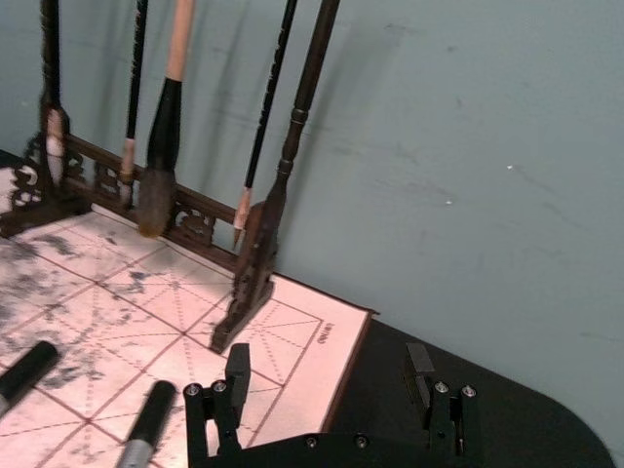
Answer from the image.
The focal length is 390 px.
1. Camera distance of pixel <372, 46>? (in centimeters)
35.6 centimeters.
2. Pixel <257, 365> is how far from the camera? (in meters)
0.328 meters.
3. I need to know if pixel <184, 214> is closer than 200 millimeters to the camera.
No.
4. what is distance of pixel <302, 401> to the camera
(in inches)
12.1 inches.
